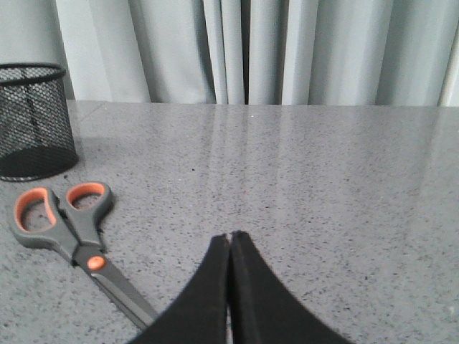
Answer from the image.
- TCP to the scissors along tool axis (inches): 4.6
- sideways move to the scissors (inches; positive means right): -4.4
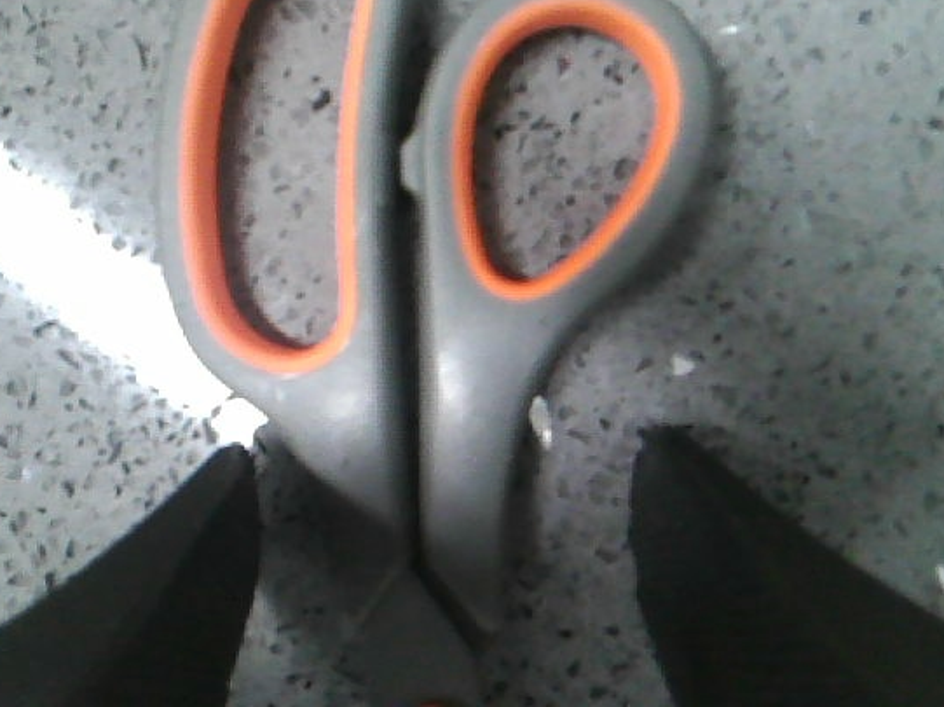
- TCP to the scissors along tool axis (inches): 0.3
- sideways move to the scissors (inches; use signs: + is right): -0.3
